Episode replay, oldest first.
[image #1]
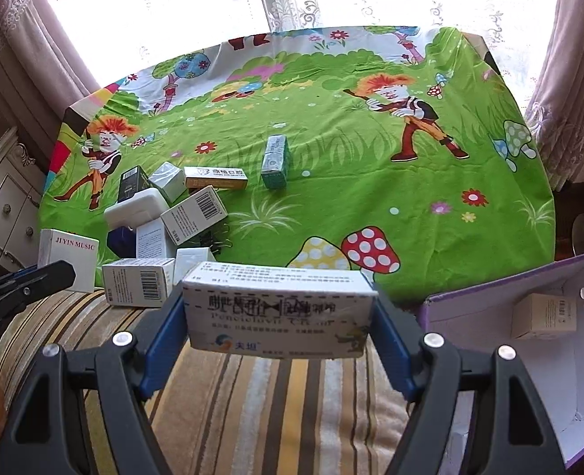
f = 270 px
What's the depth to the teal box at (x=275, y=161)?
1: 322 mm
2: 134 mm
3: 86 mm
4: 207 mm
1: 322 mm
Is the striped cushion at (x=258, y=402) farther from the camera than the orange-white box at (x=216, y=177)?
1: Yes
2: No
2: No
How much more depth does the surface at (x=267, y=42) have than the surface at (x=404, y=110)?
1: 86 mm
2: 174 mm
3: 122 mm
2: 174 mm
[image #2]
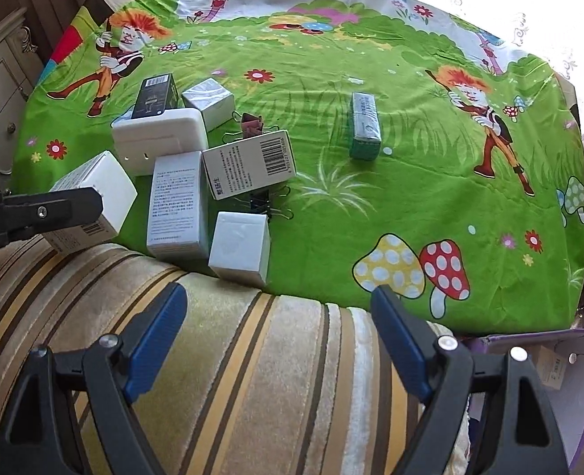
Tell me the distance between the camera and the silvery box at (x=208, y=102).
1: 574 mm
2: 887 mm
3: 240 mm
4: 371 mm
3: 240 mm
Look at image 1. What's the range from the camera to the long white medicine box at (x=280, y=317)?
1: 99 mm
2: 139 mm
1: 99 mm
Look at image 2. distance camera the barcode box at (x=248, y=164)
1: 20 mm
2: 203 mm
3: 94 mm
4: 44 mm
2: 203 mm
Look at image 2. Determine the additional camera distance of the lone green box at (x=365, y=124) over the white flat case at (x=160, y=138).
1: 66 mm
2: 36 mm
2: 36 mm
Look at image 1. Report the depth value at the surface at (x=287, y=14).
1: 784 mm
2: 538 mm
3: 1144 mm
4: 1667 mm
2: 538 mm
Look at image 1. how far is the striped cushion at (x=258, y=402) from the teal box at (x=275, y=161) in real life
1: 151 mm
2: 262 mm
2: 262 mm
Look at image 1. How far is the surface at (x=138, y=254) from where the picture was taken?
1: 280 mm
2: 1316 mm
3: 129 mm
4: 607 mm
1: 280 mm
